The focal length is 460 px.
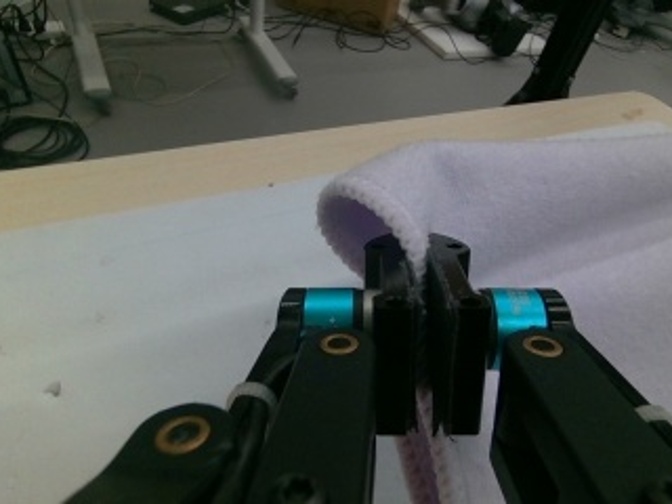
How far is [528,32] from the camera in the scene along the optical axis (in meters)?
2.034

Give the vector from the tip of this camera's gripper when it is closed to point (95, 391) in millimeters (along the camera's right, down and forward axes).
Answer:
(-109, 46, 67)

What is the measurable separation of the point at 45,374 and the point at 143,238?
0.077m

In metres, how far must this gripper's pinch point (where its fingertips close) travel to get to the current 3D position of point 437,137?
0.288

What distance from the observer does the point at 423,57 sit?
199.5 centimetres

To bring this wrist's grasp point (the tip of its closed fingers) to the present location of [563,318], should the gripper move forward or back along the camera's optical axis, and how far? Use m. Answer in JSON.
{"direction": "back", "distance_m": 0.032}

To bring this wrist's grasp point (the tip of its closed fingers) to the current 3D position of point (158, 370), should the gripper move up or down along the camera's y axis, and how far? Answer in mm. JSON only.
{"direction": "down", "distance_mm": 40}

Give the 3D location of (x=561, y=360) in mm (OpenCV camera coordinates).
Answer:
(34, 17, 67)

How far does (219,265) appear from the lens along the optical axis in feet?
0.754

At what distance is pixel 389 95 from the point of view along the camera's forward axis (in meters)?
1.727

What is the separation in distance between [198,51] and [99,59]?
378 mm

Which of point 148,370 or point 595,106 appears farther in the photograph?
point 595,106

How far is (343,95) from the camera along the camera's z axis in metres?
1.675

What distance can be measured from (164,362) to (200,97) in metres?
1.493

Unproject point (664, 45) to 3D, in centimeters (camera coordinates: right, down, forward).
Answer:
(202.7, -127.7, 265.0)

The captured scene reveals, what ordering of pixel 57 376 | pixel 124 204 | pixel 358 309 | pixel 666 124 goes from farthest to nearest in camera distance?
pixel 666 124
pixel 124 204
pixel 57 376
pixel 358 309

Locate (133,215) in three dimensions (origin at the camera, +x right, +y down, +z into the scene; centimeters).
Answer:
(-10.5, -1.9, 24.5)

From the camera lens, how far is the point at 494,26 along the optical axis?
2052 mm

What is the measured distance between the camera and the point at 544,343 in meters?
0.072

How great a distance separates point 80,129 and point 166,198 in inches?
49.40

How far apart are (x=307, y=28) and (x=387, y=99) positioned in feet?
2.015

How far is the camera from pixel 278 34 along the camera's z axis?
76.00 inches

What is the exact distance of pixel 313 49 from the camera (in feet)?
6.213

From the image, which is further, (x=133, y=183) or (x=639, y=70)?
(x=639, y=70)

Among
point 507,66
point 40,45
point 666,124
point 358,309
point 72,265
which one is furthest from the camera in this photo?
point 507,66

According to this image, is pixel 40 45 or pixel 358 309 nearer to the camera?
pixel 358 309

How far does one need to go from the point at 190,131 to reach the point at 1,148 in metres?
0.466
